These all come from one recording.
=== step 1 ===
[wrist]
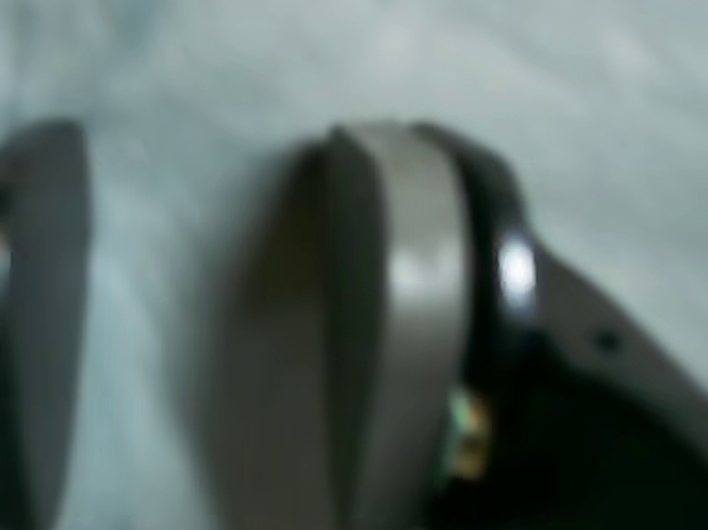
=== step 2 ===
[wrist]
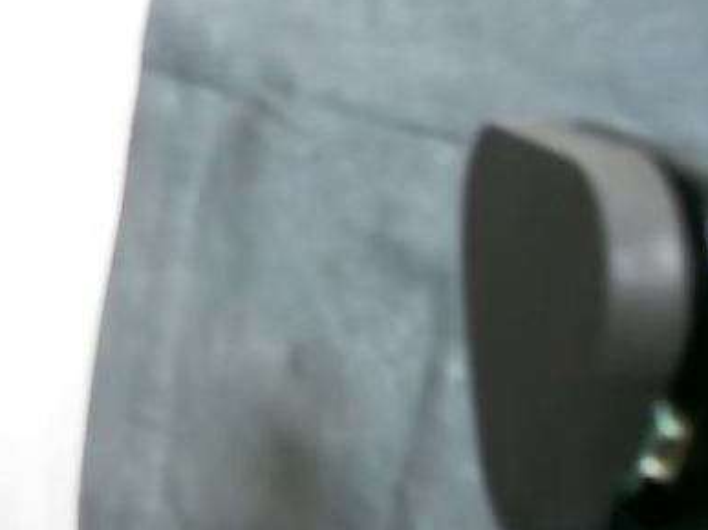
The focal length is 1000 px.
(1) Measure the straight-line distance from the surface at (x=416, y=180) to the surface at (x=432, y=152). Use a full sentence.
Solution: Going straight from the surface at (x=416, y=180) to the surface at (x=432, y=152) covers 0.6 centimetres.
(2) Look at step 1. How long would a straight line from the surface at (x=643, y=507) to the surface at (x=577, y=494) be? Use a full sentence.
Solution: The real-world distance between the surface at (x=643, y=507) and the surface at (x=577, y=494) is approximately 0.9 centimetres.
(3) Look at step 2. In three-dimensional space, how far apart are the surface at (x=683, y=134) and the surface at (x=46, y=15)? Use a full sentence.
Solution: The estimated distance from the surface at (x=46, y=15) to the surface at (x=683, y=134) is 13.7 centimetres.
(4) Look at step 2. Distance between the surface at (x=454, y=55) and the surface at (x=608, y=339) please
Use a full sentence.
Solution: Taking depth into account, the surface at (x=454, y=55) and the surface at (x=608, y=339) are 13.5 centimetres apart.
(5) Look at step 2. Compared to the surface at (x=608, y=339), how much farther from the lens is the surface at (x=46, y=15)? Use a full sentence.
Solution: Behind the surface at (x=608, y=339), at a greater camera distance, sits the surface at (x=46, y=15), by 13.8 centimetres.
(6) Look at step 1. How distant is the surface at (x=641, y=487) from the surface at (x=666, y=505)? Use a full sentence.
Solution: From the surface at (x=666, y=505) to the surface at (x=641, y=487) it is 0.3 centimetres.
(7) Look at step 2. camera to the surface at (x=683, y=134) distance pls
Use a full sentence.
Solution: The range from the camera to the surface at (x=683, y=134) is 20.1 centimetres.
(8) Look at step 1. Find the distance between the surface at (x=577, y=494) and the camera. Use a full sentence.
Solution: The surface at (x=577, y=494) has a depth from the camera of 8.6 centimetres.
